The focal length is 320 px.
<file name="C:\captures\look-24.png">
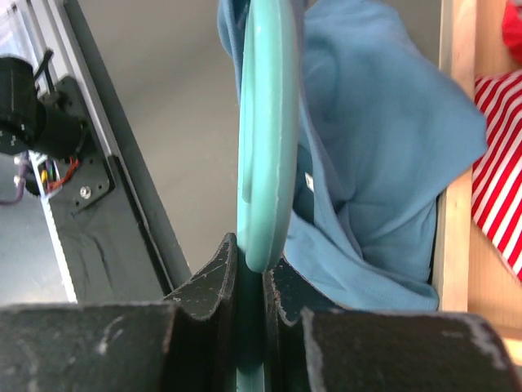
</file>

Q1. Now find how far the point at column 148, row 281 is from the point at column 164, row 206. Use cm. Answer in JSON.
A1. {"result_cm": 8.8}

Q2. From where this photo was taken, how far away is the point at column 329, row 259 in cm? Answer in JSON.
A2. {"result_cm": 27.4}

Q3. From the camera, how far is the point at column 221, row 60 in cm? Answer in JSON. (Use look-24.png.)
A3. {"result_cm": 38.5}

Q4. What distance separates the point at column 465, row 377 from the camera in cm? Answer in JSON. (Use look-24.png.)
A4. {"result_cm": 3.0}

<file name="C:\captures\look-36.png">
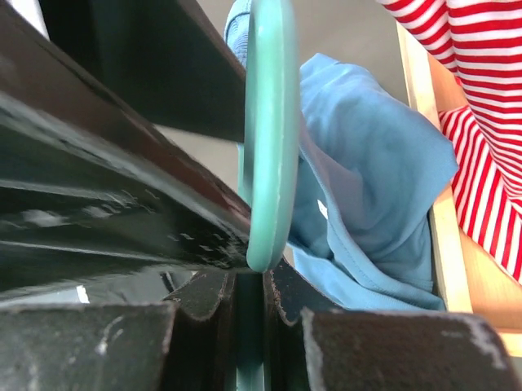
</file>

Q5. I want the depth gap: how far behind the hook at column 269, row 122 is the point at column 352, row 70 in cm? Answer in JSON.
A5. {"result_cm": 27.4}

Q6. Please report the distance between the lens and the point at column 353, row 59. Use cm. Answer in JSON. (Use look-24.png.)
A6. {"result_cm": 26.8}

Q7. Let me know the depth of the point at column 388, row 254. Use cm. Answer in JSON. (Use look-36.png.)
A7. {"result_cm": 30.5}

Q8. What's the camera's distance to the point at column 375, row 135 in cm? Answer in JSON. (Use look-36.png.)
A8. {"result_cm": 30.4}

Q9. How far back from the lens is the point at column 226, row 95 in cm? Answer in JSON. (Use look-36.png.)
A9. {"result_cm": 10.9}

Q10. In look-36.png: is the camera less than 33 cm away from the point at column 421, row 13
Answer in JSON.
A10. {"result": true}

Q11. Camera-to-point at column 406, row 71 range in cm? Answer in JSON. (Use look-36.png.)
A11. {"result_cm": 35.8}

